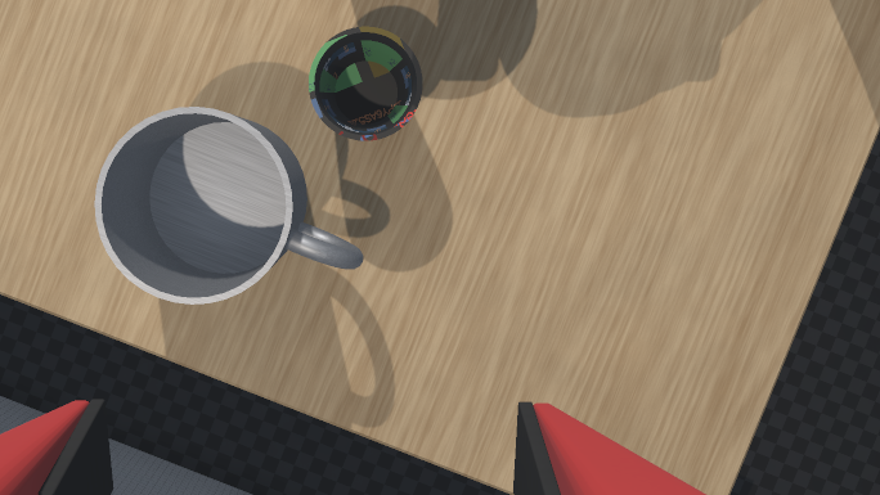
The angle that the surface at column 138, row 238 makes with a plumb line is 0 degrees.
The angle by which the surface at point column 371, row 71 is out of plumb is 90 degrees.
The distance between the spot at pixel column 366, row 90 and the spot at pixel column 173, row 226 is 12.9 cm.
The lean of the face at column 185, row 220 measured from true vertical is 90 degrees.
